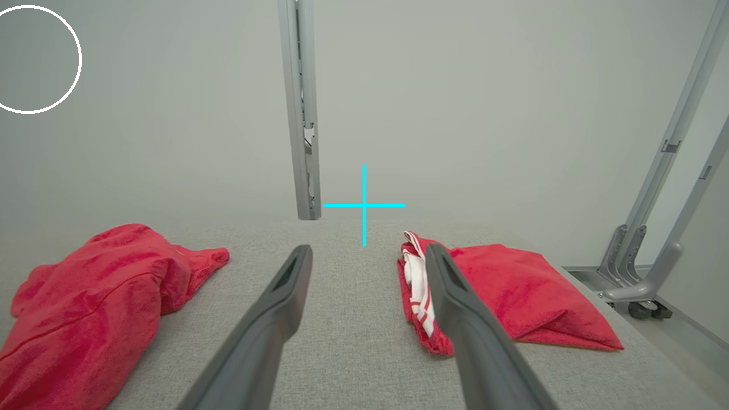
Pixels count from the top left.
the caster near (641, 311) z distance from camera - 86 centimetres
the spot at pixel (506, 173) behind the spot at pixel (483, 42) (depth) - 15 centimetres
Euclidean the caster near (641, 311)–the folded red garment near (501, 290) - 95 centimetres
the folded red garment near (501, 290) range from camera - 29 centimetres
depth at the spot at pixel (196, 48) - 63 centimetres
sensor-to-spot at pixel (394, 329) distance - 27 centimetres
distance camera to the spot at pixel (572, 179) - 83 centimetres
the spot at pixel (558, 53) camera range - 68 centimetres
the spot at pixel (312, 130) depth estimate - 74 centimetres
